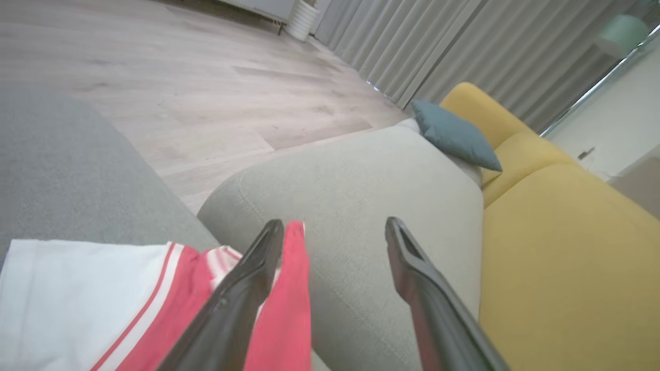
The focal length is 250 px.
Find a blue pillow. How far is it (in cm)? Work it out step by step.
Pixel: (454, 136)
Opposite edges: (414, 114), (498, 159)
Span in pixels = sqrt((498 - 414)**2 + (159 - 114)**2) = 95 px
Actual span ~ 50.3 cm
Distance from the camera = focal length * actual span / span in pixels = 250 * 50.3 / 95 = 132.4 cm
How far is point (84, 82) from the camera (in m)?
0.850
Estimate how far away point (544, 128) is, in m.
2.621
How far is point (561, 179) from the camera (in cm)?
83.9
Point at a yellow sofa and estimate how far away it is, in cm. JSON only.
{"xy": [567, 257], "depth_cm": 50.3}
